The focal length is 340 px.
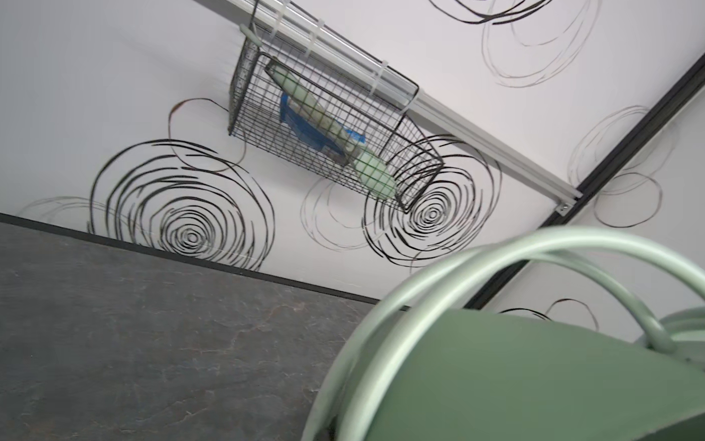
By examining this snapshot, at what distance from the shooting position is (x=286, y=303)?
0.658m

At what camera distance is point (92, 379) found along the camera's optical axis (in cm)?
38.9

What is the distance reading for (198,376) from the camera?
45.9cm

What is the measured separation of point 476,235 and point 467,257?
2.656ft

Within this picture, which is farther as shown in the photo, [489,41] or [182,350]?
[489,41]

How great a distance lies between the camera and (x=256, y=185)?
2.055 feet

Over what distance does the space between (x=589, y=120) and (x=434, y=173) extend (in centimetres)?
33.0

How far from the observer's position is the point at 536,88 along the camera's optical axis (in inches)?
25.53

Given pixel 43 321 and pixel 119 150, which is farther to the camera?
pixel 119 150

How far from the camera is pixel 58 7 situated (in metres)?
0.429

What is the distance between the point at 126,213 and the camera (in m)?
0.584

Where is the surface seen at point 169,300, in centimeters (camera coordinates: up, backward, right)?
(-12.2, -52.8, -29.7)

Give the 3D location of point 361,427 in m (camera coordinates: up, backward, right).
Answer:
(-0.040, -0.067, 0.002)

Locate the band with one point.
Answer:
[302,129]

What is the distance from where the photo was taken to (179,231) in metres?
0.627

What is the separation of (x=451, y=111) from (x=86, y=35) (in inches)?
21.43

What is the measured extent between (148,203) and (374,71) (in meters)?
0.435

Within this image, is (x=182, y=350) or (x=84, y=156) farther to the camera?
(x=84, y=156)
